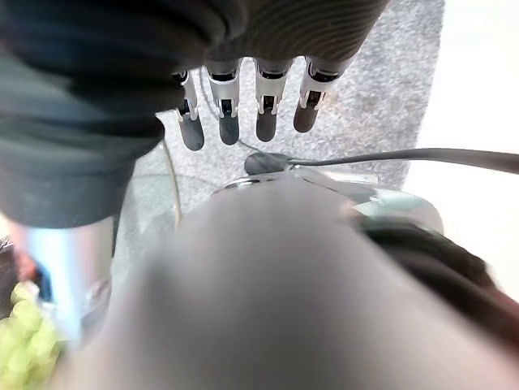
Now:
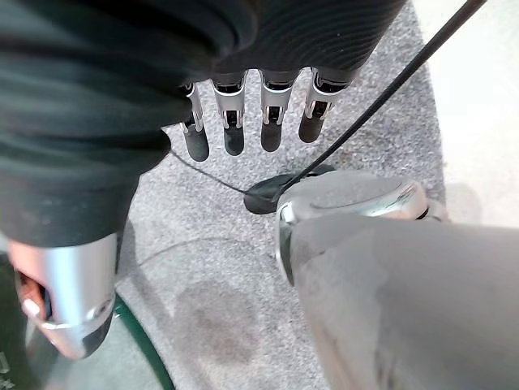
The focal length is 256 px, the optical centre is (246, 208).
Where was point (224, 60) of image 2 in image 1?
on the gripper
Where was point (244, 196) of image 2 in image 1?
[247, 158]
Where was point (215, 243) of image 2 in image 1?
[206, 186]
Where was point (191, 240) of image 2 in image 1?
[187, 176]
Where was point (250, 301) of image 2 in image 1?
hidden
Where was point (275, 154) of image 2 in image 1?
[285, 136]
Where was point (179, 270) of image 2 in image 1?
[165, 196]
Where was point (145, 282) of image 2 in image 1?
[131, 194]
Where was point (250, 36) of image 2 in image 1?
on the gripper
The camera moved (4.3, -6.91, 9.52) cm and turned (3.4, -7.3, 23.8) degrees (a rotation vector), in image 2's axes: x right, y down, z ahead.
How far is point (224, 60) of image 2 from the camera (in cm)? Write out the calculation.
Same point in image 1: it moves with the camera, so can't triangulate
Estimated depth ≈ 7.2 cm
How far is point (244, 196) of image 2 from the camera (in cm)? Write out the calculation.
Same point in image 1: (247, 158)
Lens distortion: small
Corrected for the turn = (247, 158) rotated by (-3.4, 7.3, -23.8) degrees = (262, 170)
Disparity in y = 170 - 196 = -26 px
Pixels from centre = 170 - 208 = -38 px
Depth = (focal length × move down - pixels from centre × move ahead) / disparity = (256 × (-6.91) - (-38) × 9.52) / (-26) = (-1768.96 - (-361.76)) / (-26) = -1407.2 / (-26) = 54.1 cm
